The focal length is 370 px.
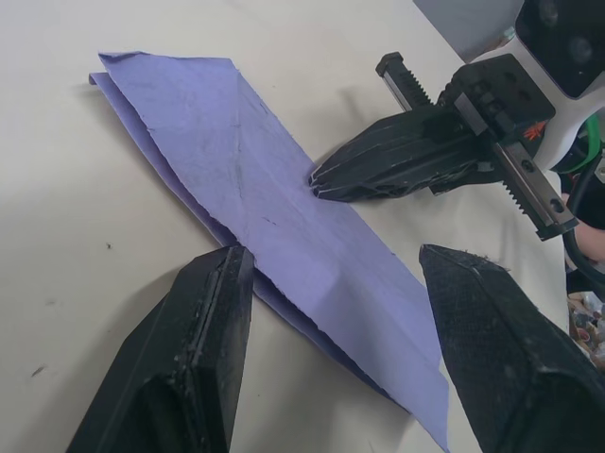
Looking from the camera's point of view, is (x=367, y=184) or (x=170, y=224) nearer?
(x=170, y=224)

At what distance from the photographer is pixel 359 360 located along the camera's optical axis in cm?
11.0

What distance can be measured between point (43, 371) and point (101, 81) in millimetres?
74

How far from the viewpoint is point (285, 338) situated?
102 mm

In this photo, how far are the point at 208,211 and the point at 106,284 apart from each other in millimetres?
31

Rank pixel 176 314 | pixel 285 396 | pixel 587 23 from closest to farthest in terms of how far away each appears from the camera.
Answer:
pixel 176 314 < pixel 285 396 < pixel 587 23

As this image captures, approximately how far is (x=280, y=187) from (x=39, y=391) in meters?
0.084

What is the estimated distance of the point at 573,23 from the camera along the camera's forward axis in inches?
5.28

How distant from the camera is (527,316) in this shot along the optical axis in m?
0.063

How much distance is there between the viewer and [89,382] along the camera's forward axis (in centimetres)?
7.4

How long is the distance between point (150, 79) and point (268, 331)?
80mm

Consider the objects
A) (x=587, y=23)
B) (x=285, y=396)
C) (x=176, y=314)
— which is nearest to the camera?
(x=176, y=314)

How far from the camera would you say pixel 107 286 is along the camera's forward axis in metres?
0.084

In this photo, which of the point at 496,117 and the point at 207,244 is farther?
the point at 496,117

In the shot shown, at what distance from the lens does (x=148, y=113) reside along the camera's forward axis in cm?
10.3

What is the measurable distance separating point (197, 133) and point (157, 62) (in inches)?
1.00

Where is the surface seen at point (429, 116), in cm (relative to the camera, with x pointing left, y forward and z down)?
(-5.5, 16.0, -4.7)

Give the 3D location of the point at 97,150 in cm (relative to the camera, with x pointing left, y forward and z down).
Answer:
(5.3, 9.6, -2.0)

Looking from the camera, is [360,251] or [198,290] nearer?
[198,290]

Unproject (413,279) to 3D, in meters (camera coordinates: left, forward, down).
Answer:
(-0.047, 0.158, 0.023)

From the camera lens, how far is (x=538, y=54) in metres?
0.150

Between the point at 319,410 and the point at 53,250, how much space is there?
0.076 metres

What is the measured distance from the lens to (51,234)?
83 millimetres
